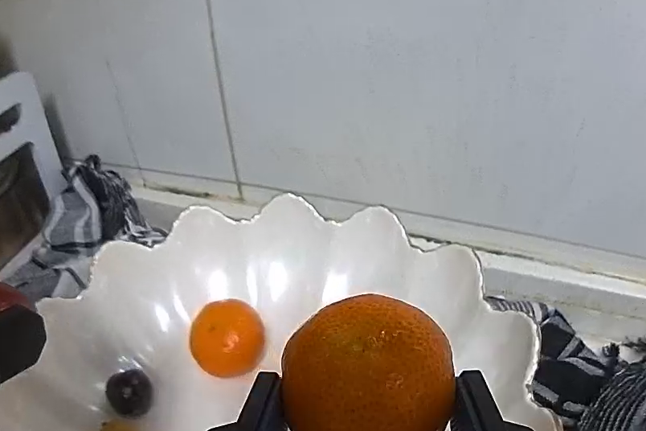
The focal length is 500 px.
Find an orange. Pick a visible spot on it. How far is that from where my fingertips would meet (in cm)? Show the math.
Where the fingertips would meet: at (373, 386), depth ≈ 12.9 cm
Orange: at (365, 392), depth ≈ 10.2 cm
Ahead = object depth - fingertip depth = 10.2 - 12.9 = -2.7 cm
Right of the fingertips ≈ -0.2 cm
Down from the fingertips ≈ -0.6 cm
Total distance = √(ahead² + right² + down²) = √((-2.7)² + (-0.2)² + (-0.6)²) = 2.8 cm
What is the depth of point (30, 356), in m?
0.113
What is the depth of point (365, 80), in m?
0.275
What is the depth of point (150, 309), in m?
0.291
